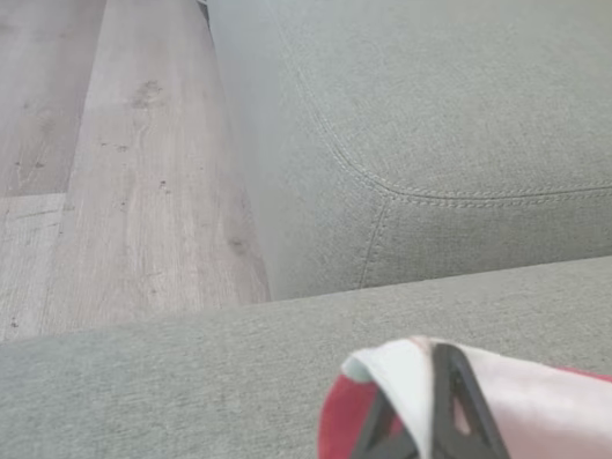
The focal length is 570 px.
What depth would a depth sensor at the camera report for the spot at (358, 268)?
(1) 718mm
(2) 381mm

(2) 381mm

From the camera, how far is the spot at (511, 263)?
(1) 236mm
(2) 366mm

(2) 366mm

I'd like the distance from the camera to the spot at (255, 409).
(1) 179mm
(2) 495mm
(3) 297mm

(1) 179mm

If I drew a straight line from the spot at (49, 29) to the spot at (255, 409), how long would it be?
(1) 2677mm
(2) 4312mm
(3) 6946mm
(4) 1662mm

(4) 1662mm

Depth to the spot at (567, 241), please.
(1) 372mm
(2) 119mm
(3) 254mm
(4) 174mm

(1) 372mm

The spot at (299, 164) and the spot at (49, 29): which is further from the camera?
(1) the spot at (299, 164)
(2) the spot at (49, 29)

(2) the spot at (49, 29)

